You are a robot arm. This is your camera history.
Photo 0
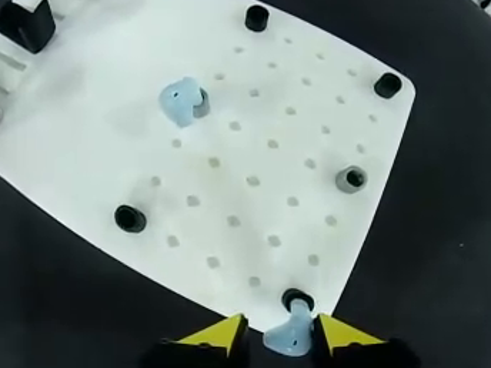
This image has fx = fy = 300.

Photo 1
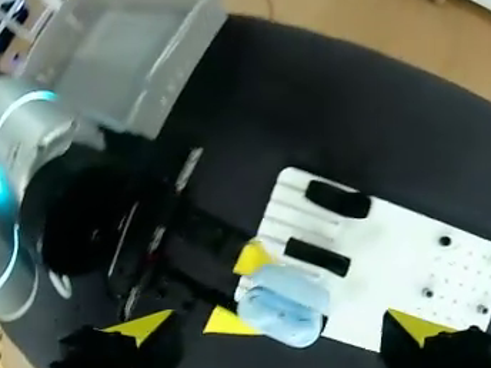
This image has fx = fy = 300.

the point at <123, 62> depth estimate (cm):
44.5
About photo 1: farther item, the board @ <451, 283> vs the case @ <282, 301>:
board
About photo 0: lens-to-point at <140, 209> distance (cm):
13.0
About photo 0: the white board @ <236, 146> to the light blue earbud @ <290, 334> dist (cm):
8.4
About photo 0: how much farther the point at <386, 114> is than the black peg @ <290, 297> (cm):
2.7
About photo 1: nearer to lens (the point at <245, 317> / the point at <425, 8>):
point at <245, 317>
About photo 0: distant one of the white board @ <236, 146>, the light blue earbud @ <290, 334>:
white board
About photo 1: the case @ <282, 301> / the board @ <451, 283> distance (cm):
22.9
